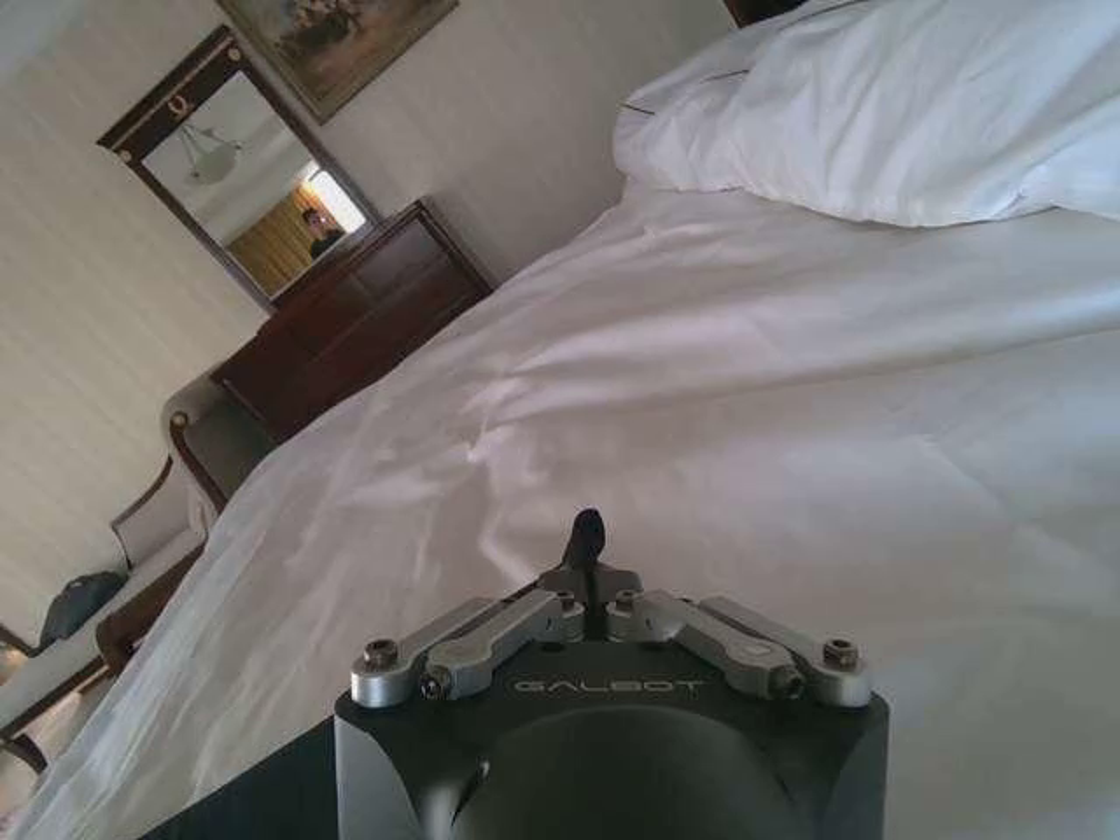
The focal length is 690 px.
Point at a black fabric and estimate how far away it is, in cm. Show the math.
Location: (88, 594)
Endpoints: (40, 640), (107, 573)
Size in the image = √((107 - 40)² + (640 - 573)²) = 95 px
True size ≈ 43.7 cm
Depth = focal length × true size / size in the image = 690 × 43.7 / 95 = 317.4 cm
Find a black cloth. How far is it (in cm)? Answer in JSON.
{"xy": [336, 235], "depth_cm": 314.6}
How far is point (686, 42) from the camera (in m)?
3.028
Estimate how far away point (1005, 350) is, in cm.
30.2
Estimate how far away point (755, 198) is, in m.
0.748
